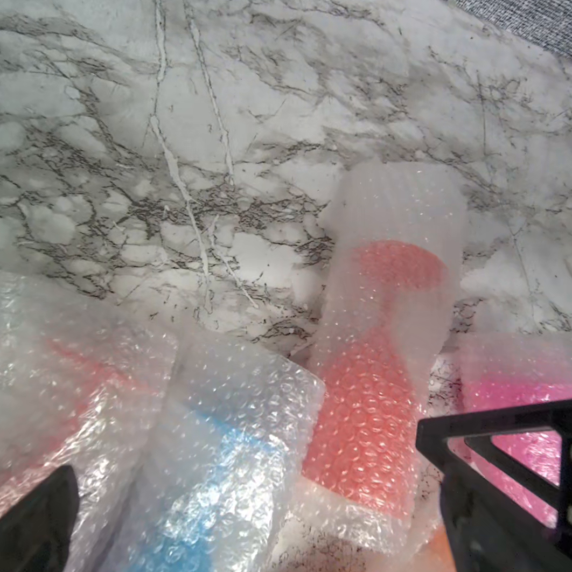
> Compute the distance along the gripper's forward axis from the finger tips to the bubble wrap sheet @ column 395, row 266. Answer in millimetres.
Looks like 171 mm.
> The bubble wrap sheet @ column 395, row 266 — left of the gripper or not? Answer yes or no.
No
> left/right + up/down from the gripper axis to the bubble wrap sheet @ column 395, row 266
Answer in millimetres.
Move the gripper 103 mm right and 21 mm down.
